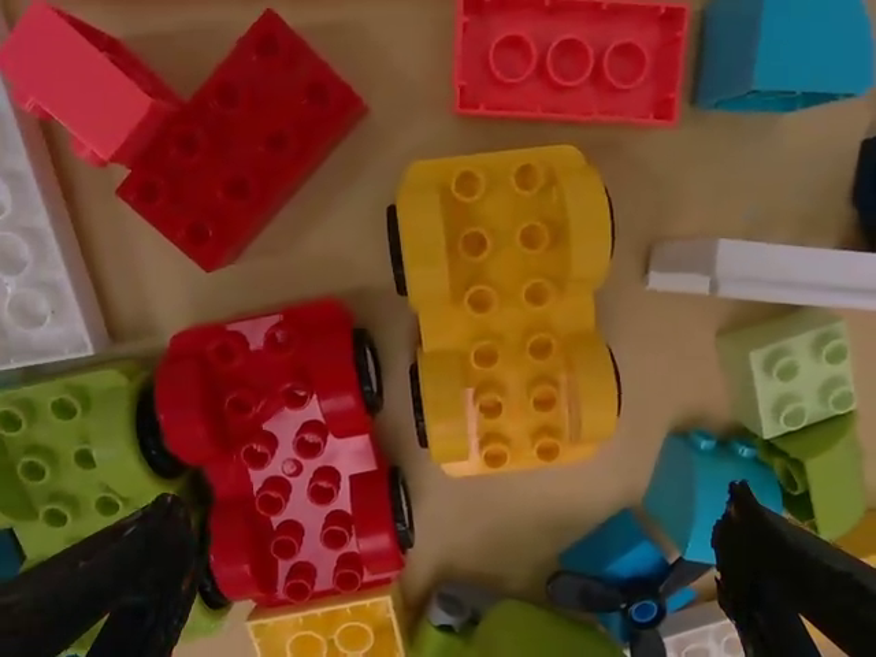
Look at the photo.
**Question:** Horizontally in the camera view, the space between the pale green block at (791, 370) and the flat yellow block at (329, 627) lies on which side of the flat yellow block at (329, 627), right or left?
**Answer:** Right.

**Question:** Suppose the image is mirrored top-to-bottom; is the white block at (780, 273) then positioned higher in it than the flat yellow block at (329, 627)?
**Answer:** No.

**Question:** Moving the flat yellow block at (329, 627) only sideways to close the gap with the blue block at (789, 54), does it go left or right?
**Answer:** Right.

**Question:** If the image were rotated a full 360 degrees, which side would the blue block at (789, 54) be on, right or left?
**Answer:** Right.

